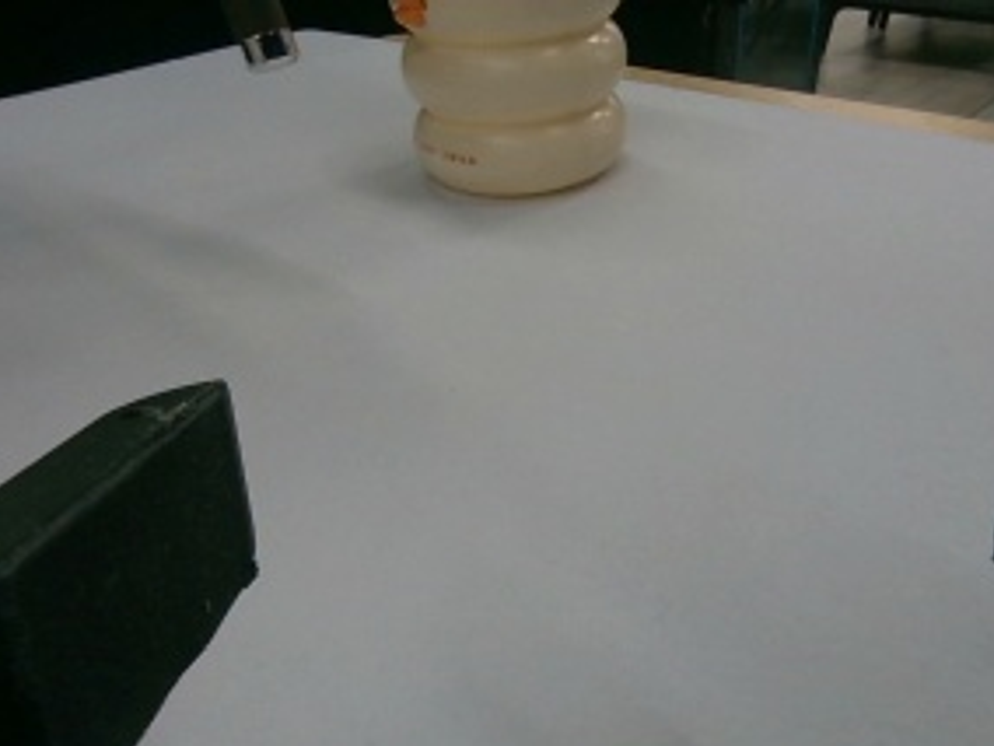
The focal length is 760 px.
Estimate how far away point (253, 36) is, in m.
0.25
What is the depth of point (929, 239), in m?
0.30
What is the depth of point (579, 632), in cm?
16.1
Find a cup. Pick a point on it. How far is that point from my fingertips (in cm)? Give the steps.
Where the fingertips would meet: pixel (629, 464), depth ≈ 11.2 cm
Cup: pixel (516, 96), depth ≈ 31.9 cm
Forward = object depth − fingertip depth = 31.9 − 11.2 = 20.7 cm
Right of the fingertips ≈ -3.1 cm
Down from the fingertips ≈ -14.2 cm
Total distance = √(forward² + right² + down²) = √(20.7² + (-3.1)² + (-14.2)²) = 25.3 cm
